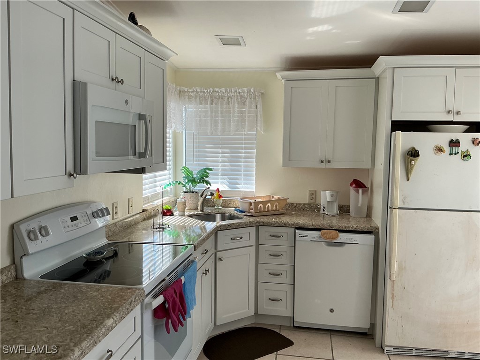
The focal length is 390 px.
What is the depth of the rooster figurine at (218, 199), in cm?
381.8
